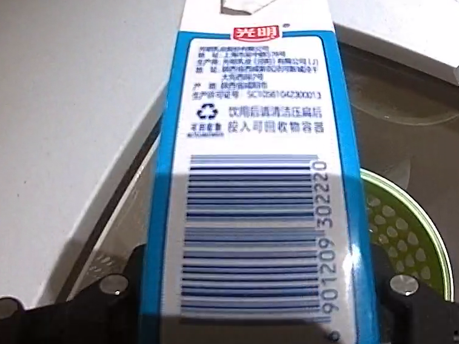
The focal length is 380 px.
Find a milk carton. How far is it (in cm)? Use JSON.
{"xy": [257, 157], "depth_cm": 7.0}
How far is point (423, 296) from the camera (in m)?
0.071
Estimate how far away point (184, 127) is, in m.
0.074
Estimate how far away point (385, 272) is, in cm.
8.1
